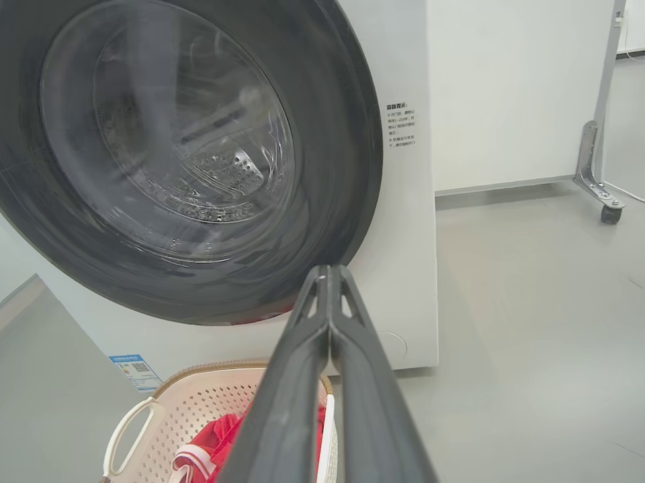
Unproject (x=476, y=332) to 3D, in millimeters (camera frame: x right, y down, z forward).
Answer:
(313, 184, 637)

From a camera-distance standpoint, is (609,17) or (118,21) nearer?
(118,21)

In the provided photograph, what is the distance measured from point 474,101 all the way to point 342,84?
692 mm

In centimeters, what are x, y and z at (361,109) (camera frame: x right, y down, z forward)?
(4.0, -13.5, 34.7)

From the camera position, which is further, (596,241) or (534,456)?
(596,241)

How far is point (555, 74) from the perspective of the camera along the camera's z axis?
824 mm

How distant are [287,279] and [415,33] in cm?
31.9

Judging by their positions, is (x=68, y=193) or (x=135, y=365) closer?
(x=68, y=193)

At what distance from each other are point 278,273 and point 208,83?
24.0 centimetres

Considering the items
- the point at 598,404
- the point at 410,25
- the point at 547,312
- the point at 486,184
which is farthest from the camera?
the point at 486,184

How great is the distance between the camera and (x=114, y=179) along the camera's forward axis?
1.517 ft

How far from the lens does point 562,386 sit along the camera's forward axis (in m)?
0.497

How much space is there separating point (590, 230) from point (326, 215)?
82.6 centimetres

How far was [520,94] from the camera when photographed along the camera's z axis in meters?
0.856

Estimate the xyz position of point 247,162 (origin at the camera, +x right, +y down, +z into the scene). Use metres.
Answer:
(-0.095, -0.102, 0.440)

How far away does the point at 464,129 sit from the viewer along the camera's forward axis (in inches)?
35.82

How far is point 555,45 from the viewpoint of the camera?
79.1cm

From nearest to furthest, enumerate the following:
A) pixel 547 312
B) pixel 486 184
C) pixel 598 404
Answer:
pixel 598 404
pixel 547 312
pixel 486 184

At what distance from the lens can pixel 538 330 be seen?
1.982ft

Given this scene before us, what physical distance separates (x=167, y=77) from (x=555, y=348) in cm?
73.2

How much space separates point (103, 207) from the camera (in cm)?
46.5

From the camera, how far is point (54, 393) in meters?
0.761

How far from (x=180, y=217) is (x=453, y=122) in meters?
0.757
